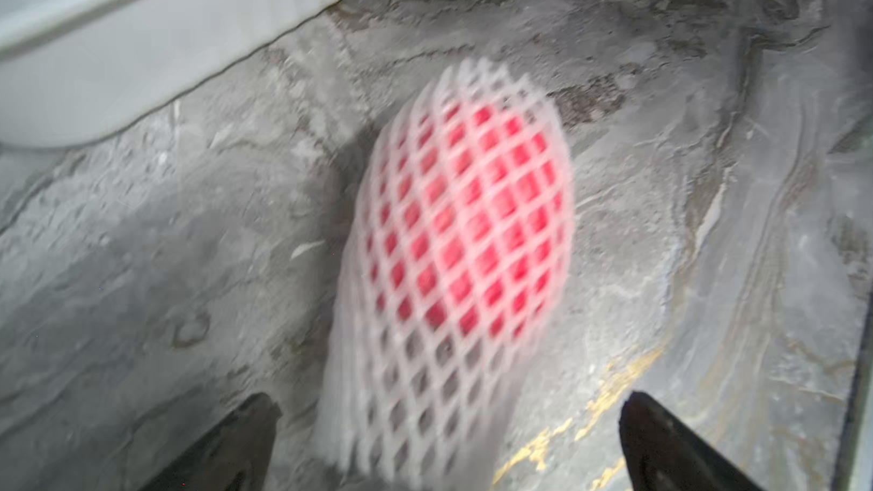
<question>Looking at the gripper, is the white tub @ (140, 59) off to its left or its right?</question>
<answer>left</answer>
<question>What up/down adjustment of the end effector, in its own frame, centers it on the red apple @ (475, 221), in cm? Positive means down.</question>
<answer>-3.4</answer>
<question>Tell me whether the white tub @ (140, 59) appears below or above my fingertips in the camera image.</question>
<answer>above</answer>
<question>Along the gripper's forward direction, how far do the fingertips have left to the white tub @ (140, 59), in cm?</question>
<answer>9.2</answer>
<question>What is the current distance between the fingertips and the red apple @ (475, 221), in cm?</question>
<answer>5.2</answer>
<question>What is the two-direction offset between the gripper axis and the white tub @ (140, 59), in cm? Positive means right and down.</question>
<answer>(-12.4, -7.5)</answer>
